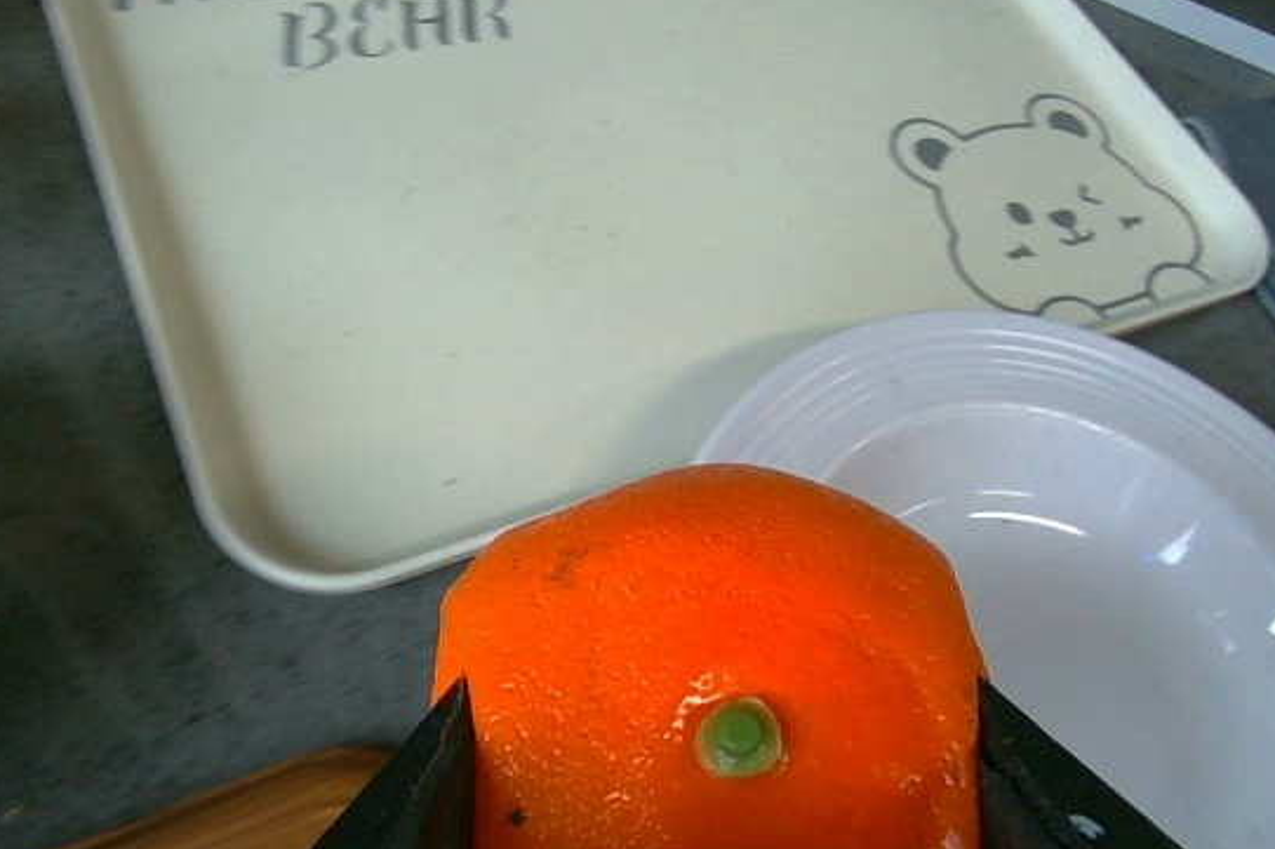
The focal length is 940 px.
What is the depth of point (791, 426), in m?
0.230
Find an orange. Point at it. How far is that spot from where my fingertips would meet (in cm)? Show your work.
Where the fingertips would meet: pixel (706, 706), depth ≈ 10.2 cm
Orange: pixel (702, 624), depth ≈ 8.9 cm
Ahead = object depth - fingertip depth = 8.9 - 10.2 = -1.3 cm
Right of the fingertips ≈ -0.2 cm
Down from the fingertips ≈ -1.0 cm
Total distance = √(ahead² + right² + down²) = √((-1.3)² + (-0.2)² + (-1.0)²) = 1.7 cm
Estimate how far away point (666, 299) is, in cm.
27.8
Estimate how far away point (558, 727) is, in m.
0.088
